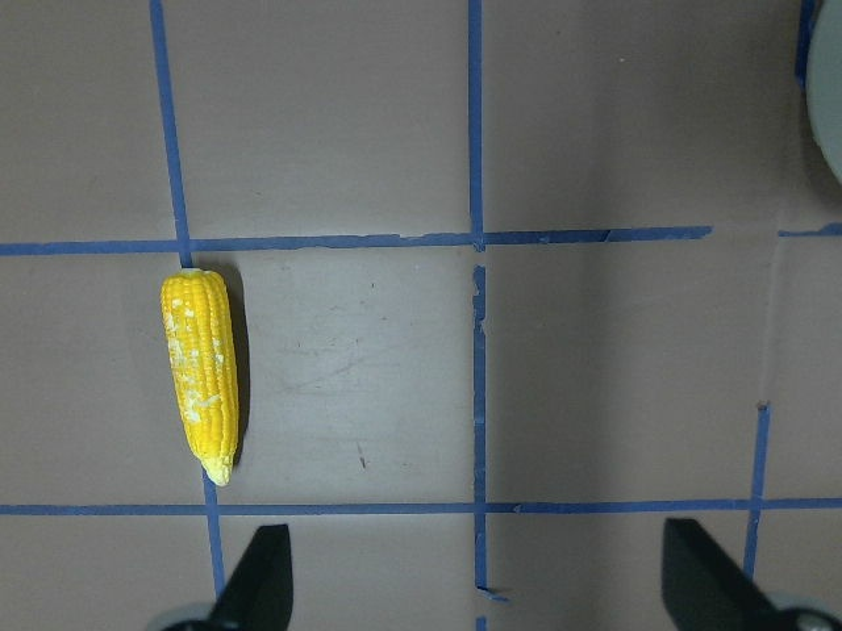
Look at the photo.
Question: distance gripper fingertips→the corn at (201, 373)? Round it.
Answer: About 35 centimeters.

